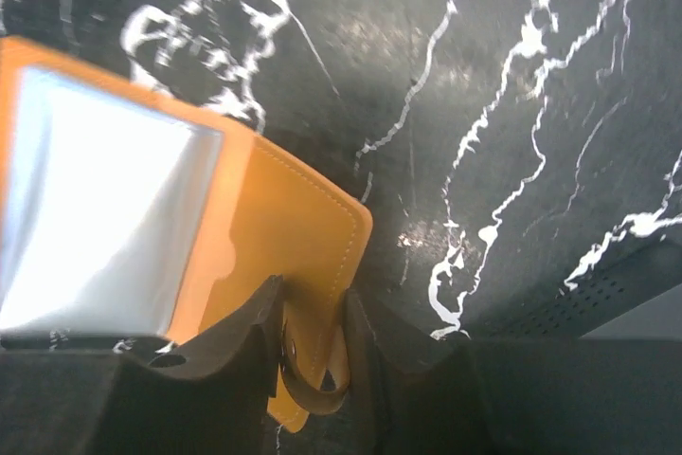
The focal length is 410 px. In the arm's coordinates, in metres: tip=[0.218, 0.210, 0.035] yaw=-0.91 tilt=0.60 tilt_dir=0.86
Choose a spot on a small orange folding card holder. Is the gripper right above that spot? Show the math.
Small orange folding card holder: pixel (280, 225)
Going straight down, the gripper lands at: (313, 284)
Error right in the image ≈ -0.011 m
Error up in the image ≈ 0.023 m
Image right, in the arm's axes = (cos(yaw), sin(yaw)) = (cos(-0.91), sin(-0.91)) = (0.614, -0.790)
Image up, in the arm's axes = (-sin(yaw), cos(yaw)) = (0.790, 0.614)
Move = error right × image right + error up × image up = -0.011 × (0.614, -0.790) + 0.023 × (0.790, 0.614) = (0.011, 0.023) m
Target = tip + move = (0.218, 0.210) + (0.011, 0.023) = (0.229, 0.233) m
Distance to move = √(0.011² + 0.023²) = 0.025 m
Lined up (within 0.02 m)? 0.025 ≥ 0.02, so no
